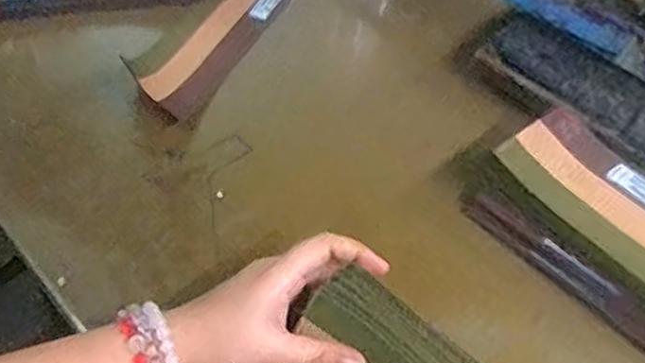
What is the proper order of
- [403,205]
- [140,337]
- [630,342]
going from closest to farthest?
[140,337] → [630,342] → [403,205]

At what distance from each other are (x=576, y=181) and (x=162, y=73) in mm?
343

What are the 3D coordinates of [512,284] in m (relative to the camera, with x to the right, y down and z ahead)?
(0.128, 0.069, 0.514)

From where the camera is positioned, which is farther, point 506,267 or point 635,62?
point 635,62

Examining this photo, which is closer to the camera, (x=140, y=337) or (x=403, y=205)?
(x=140, y=337)

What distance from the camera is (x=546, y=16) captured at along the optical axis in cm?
60.3

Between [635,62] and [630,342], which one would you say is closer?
[630,342]

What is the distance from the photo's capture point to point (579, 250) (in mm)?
515

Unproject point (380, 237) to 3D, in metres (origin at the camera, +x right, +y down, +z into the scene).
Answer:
(0.040, 0.040, 0.527)

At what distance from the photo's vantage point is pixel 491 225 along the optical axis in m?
0.54

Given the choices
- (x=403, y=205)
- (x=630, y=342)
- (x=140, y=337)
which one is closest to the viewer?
(x=140, y=337)

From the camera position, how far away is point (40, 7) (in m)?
0.64

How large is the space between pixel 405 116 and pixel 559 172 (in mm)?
141

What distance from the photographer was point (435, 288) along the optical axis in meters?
0.51

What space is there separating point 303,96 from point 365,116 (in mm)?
58

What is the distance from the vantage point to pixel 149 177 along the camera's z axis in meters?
0.54

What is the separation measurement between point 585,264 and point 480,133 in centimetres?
13.9

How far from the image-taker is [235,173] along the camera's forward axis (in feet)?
1.80

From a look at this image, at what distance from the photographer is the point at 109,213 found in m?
0.52

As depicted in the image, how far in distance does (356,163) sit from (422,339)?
0.632 feet

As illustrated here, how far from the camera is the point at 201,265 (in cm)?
49.5

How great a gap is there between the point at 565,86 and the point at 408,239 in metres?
0.19

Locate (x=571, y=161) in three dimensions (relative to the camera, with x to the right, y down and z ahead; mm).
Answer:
(174, -17, 524)
